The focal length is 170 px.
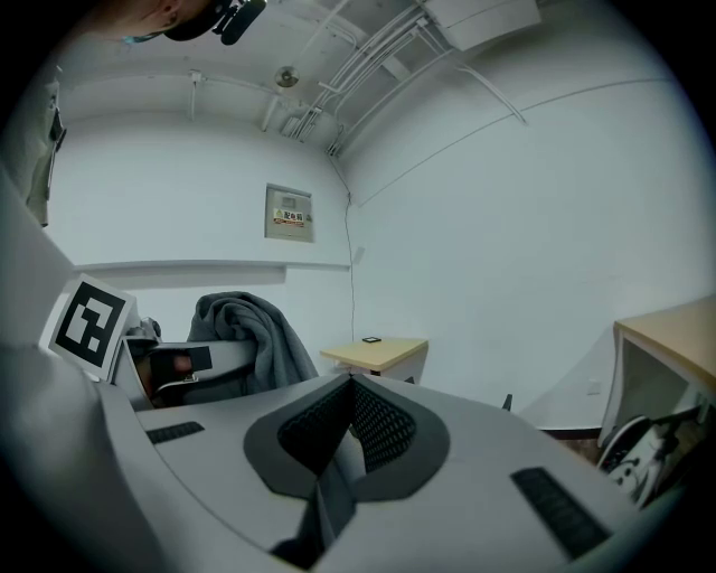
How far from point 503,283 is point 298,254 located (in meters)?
1.405

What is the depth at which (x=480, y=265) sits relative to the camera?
0.870 m

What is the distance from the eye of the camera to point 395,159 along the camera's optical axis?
1.263m

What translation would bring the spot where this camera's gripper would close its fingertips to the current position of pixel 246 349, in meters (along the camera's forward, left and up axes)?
(0.032, 0.100, -0.008)

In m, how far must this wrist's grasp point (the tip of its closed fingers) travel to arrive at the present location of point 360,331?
1.569

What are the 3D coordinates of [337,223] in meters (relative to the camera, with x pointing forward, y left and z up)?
(1.574, 0.208, 0.611)

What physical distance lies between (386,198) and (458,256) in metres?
0.800

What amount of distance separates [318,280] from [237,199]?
91.4cm

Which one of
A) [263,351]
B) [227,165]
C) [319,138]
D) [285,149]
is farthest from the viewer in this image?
[319,138]

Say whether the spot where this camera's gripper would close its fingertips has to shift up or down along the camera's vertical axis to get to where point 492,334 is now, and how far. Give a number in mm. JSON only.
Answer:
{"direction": "down", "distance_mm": 226}

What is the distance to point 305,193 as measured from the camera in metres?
1.422

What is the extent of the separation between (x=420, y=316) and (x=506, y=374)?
681 mm

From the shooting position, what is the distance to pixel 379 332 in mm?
1479

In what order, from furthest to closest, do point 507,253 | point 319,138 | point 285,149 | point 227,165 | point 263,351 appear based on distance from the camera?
point 319,138 > point 285,149 > point 227,165 > point 507,253 > point 263,351

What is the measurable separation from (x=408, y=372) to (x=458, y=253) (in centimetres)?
97.3

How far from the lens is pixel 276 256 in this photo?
1.175 m

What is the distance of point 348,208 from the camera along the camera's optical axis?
166.3cm

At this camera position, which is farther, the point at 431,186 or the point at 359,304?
the point at 359,304

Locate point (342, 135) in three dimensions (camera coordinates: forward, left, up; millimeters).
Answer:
(1504, 175, 1665)

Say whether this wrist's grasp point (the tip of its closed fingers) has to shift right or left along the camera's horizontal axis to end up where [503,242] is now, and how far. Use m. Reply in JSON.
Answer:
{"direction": "right", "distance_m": 0.819}

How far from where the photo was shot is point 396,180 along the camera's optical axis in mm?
1276

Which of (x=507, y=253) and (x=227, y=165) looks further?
(x=227, y=165)

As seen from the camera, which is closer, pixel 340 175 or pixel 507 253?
pixel 507 253

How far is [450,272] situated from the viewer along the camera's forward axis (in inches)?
39.88

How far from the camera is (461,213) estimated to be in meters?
0.930

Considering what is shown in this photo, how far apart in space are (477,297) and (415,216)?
712 millimetres

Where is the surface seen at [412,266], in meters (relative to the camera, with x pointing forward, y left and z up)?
(1.224, -0.399, 0.144)
